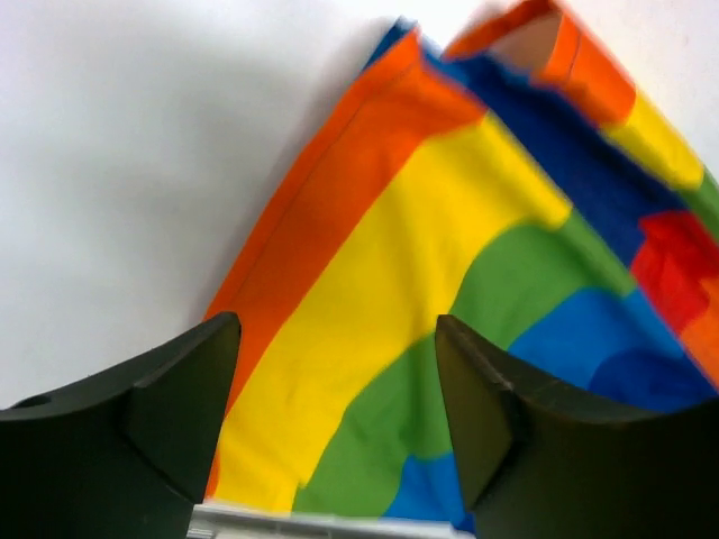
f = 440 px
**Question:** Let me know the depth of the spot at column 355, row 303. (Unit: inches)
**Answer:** around 10.2 inches

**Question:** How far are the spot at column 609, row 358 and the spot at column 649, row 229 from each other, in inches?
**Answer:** around 3.4 inches

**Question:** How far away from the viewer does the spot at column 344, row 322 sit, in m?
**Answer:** around 0.265 meters

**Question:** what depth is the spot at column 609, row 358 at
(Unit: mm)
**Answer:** around 282 millimeters

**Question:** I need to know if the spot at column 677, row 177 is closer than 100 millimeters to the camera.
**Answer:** no

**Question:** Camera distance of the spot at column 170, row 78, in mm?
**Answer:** around 193 millimeters

